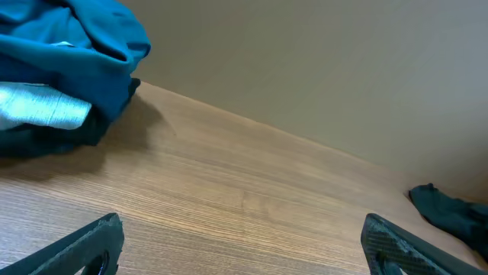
The black fabric at pixel 29,140 lies ahead of the gripper tips, along the gripper axis, by 154 mm.
The cloth at pixel 34,104 is located 282 mm from the end effector's fingertips.
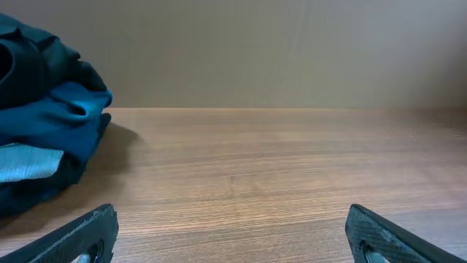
The garment at pixel 28,161 lies ahead of the gripper tips, along the gripper axis, by 157 mm.
The cloth at pixel 38,58 is located 326 mm from the end effector's fingertips.
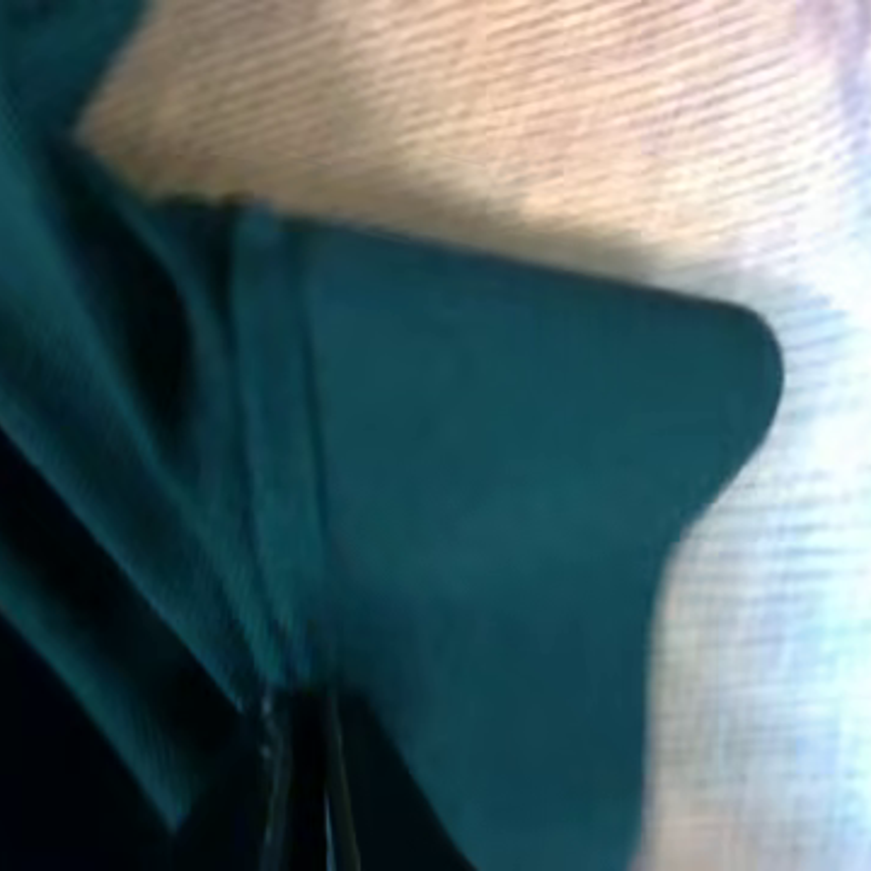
The cloth at pixel 59,460 lies ahead of the gripper tips, along the gripper axis, by 39 mm.
